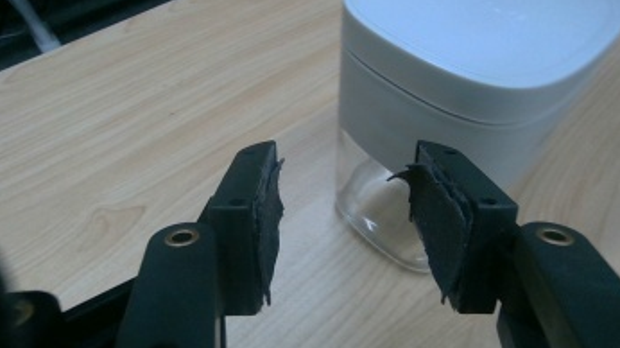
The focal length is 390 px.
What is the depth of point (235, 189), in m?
0.085
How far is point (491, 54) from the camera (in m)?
0.102
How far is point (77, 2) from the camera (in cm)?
156.1
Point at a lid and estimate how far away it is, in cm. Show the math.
Pixel: (486, 36)
Opposite edges: (344, 43), (610, 43)
Apparent size = 610 − 344 = 266 px
True size ≈ 7.3 cm
Distance = focal length × true size ÷ apparent size = 390 × 7.3 ÷ 266 = 10.7 cm
